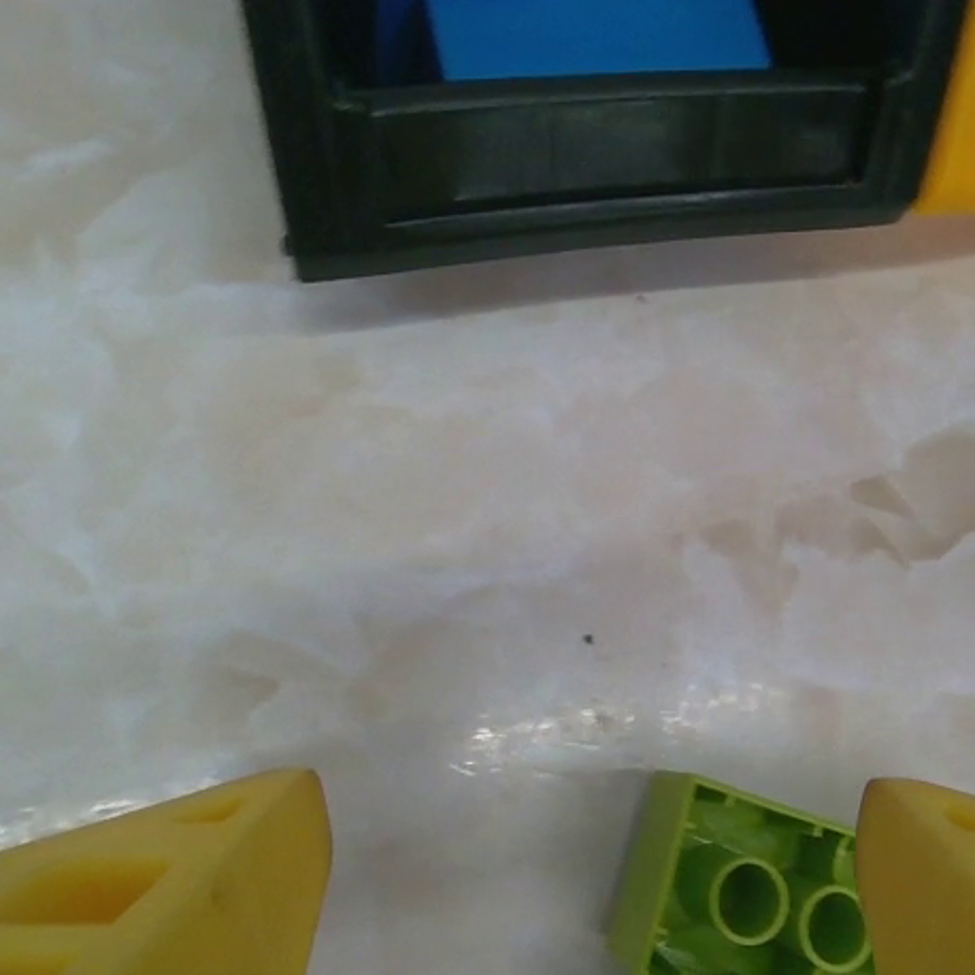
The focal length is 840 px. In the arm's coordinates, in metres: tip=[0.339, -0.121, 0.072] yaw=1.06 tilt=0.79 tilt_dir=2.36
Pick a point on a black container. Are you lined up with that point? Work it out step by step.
Black container: pixel (414, 175)
Where the gripper would land if lowered straight down: (504, 799)
Offset right in the image: about -0.026 m
Offset up in the image: about 0.095 m
Image right, in the arm's axes = (cos(yaw), sin(yaw)) = (cos(1.06), sin(1.06)) = (0.489, 0.872)
Image up, in the arm's axes = (-sin(yaw), cos(yaw)) = (-0.872, 0.489)
Move = offset right * image right + offset up * image up = -0.026 * (0.489, 0.872) + 0.095 * (-0.872, 0.489) = (-0.096, 0.024) m
New position = tip + move = (0.339, -0.121) + (-0.096, 0.024) = (0.243, -0.097) m
Distance to move = sqrt((-0.096)^2 + 0.024^2) = 0.099 m
Lined up (within 0.02 m)? 0.099 >= 0.02, so no
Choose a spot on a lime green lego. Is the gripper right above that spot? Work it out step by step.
Lime green lego: pixel (739, 918)
Where the gripper would land if lowered straight down: (504, 799)
Offset right in the image: about 0.035 m
Offset up in the image: about -0.018 m
Image right, in the arm's axes = (cos(yaw), sin(yaw)) = (cos(1.06), sin(1.06)) = (0.489, 0.872)
Image up, in the arm's axes = (-sin(yaw), cos(yaw)) = (-0.872, 0.489)
Move = offset right * image right + offset up * image up = 0.035 * (0.489, 0.872) + (-0.018) * (-0.872, 0.489) = (0.033, 0.022) m
New position = tip + move = (0.339, -0.121) + (0.033, 0.022) = (0.372, -0.099) m
Distance to move = sqrt(0.033^2 + 0.022^2) = 0.040 m
Lined up (within 0.02 m)? 0.040 >= 0.02, so no
